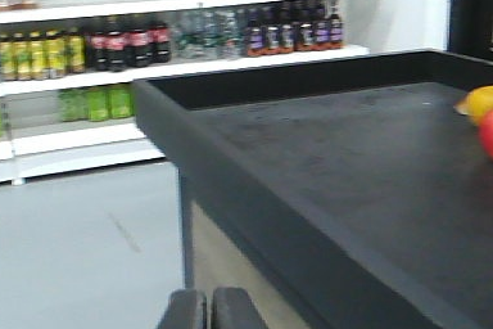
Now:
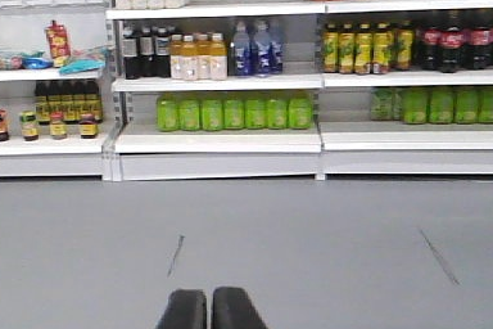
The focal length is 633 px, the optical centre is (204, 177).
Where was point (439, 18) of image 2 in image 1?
[101, 24]
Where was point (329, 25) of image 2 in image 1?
[1, 35]
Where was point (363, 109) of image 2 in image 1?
[53, 113]
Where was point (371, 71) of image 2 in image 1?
[49, 76]
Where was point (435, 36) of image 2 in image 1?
[101, 40]
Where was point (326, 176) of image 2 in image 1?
[24, 180]
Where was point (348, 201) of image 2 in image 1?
[45, 199]
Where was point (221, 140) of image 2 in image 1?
out of view
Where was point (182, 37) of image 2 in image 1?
out of view
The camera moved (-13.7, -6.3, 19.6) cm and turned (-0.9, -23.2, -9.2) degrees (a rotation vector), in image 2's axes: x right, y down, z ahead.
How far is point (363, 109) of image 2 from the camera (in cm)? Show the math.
Same point in image 1: (53, 113)
Lens distortion: small
Without the rotation = (53, 113) rotated by (0.9, 23.2, 9.2) degrees = (325, 101)
Parallax in x = 325 - 363 = -38 px
Pixels from centre = 325 - 204 = 121 px
Depth = (focal length · move right - pixels from centre · move ahead) / parallax = (633 · (-13.7) - 121 · 19.6) / (-38) = (-8672.1 - 2371.6) / (-38) = -11043.7 / (-38) = 290.6 cm
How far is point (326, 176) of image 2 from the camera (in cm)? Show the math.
Same point in image 1: (24, 180)
Lens distortion: small
Without the rotation = (24, 180) rotated by (0.9, 23.2, 9.2) degrees = (287, 162)
Parallax in x = 287 - 326 = -39 px
Pixels from centre = 287 - 204 = 83 px
Depth = (focal length · move right - pixels from centre · move ahead) / parallax = (633 · (-13.7) - 83 · 19.6) / (-39) = (-8672.1 - 1626.8) / (-39) = -10298.9 / (-39) = 264.1 cm
